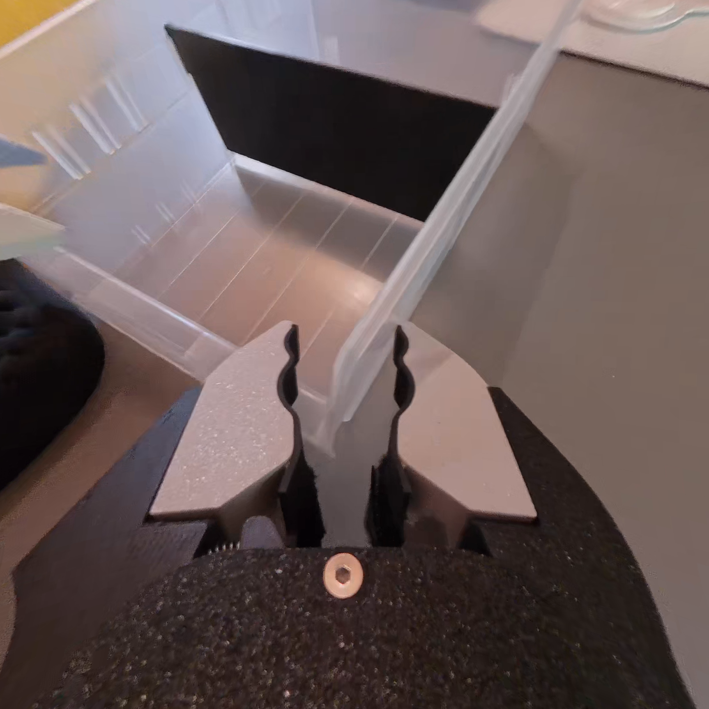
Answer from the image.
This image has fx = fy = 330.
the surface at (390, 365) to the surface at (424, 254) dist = 7.6 centimetres
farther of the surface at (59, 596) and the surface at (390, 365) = The surface at (390, 365)
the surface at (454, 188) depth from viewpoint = 11.6 centimetres
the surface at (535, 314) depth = 18.4 centimetres
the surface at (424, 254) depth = 11.3 centimetres
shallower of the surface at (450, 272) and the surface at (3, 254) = The surface at (3, 254)
